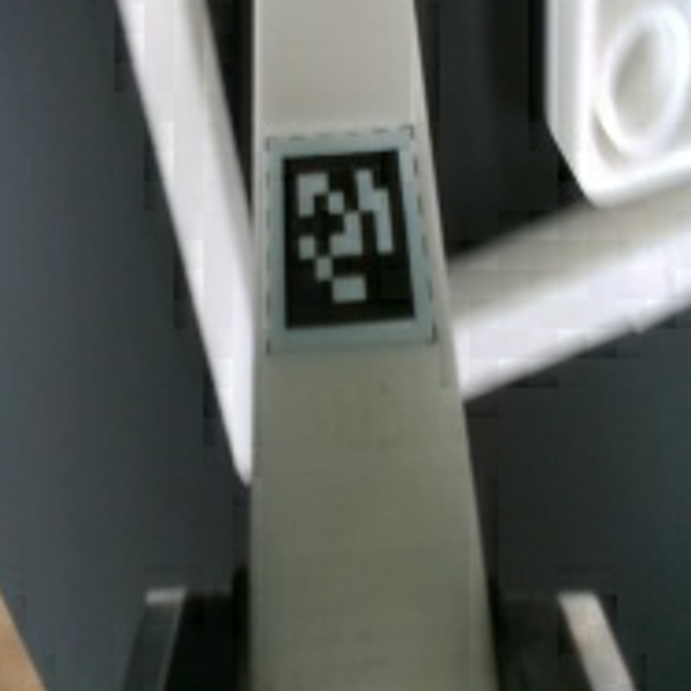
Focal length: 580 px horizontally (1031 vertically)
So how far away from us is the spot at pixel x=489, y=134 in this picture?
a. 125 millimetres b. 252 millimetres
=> b
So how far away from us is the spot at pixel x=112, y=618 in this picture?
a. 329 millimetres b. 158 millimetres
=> a
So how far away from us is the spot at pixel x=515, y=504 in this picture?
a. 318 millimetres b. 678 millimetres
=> a
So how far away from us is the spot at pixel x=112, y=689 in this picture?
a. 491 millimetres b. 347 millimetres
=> b
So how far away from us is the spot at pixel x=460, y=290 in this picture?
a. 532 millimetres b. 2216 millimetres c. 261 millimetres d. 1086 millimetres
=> c
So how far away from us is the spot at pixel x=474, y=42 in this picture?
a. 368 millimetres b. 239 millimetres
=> b
